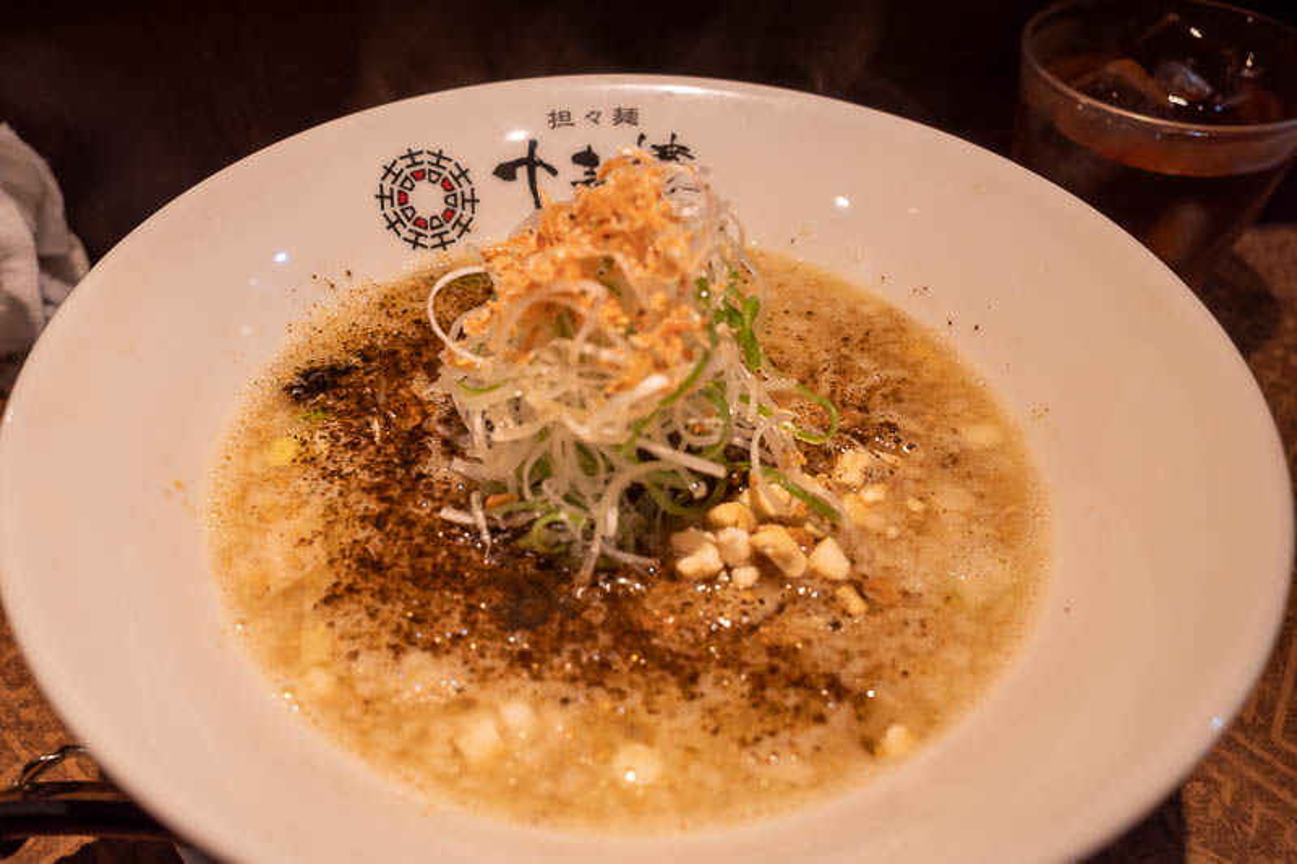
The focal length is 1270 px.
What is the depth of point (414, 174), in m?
0.32
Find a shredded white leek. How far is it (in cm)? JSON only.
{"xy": [616, 368], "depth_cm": 23.9}
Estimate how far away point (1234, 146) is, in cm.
31.0
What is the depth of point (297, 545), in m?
0.25
